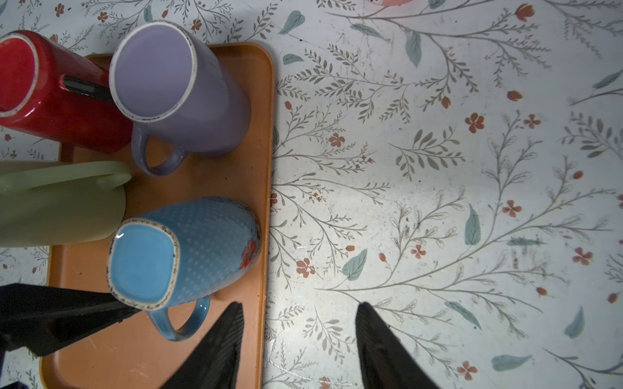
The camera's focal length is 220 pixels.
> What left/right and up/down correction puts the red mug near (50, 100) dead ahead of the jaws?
Left 0.211 m, up 0.068 m
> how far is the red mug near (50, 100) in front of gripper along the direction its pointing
0.139 m
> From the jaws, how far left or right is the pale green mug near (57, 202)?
Left 0.217 m
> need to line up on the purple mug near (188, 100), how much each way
Left 0.078 m, up 0.070 m
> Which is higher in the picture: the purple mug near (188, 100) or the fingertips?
The purple mug near (188, 100)
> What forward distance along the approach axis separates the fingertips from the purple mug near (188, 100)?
0.105 m
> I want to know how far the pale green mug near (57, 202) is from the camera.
0.196 m
